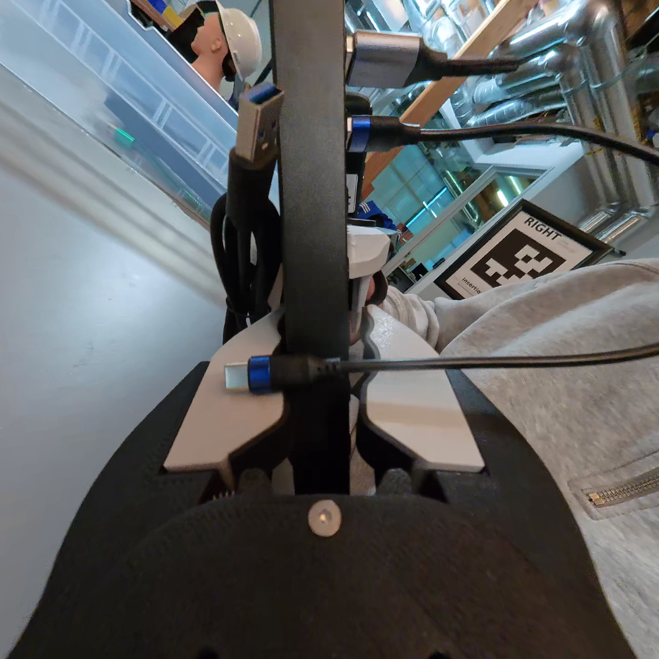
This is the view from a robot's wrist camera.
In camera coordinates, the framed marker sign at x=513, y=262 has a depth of 0.74 metres.
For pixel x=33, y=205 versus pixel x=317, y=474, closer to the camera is pixel x=317, y=474.
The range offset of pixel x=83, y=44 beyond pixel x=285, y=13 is 0.16 metres.
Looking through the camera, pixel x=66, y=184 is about 0.20 metres away.
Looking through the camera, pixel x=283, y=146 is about 0.08 metres away.
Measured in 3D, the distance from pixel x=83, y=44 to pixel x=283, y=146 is 0.31 metres.
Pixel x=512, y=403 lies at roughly 0.23 metres from the camera.
